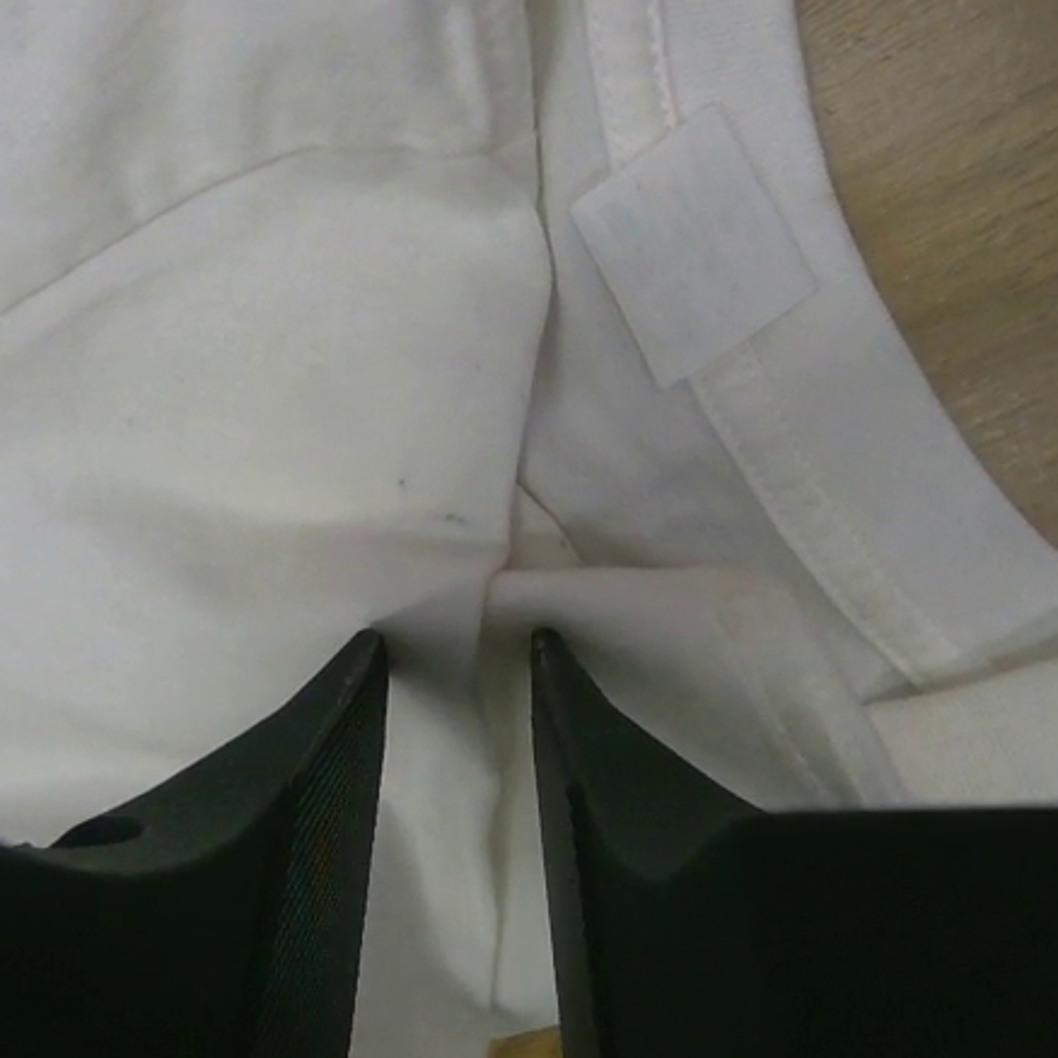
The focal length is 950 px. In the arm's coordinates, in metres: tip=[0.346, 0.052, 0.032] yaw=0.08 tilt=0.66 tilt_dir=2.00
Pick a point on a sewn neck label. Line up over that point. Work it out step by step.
Sewn neck label: pixel (696, 240)
Spot straight below the gripper: (464, 641)
Offset right in the picture ≈ 0.034 m
Offset up in the picture ≈ 0.061 m
Picture right, in the arm's axes = (cos(yaw), sin(yaw)) = (cos(0.08), sin(0.08)) = (0.997, 0.080)
Picture up, in the arm's axes = (-sin(yaw), cos(yaw)) = (-0.080, 0.997)
Move = offset right · picture right + offset up · picture up = 0.034 · (0.997, 0.080) + 0.061 · (-0.080, 0.997) = (0.029, 0.064) m
Goal = tip + move = (0.346, 0.052) + (0.029, 0.064) = (0.375, 0.116) m
Length of the move = √(0.029² + 0.064²) = 0.070 m
Lined up before the move (within 0.02 m)? 0.070 ≥ 0.02, so no
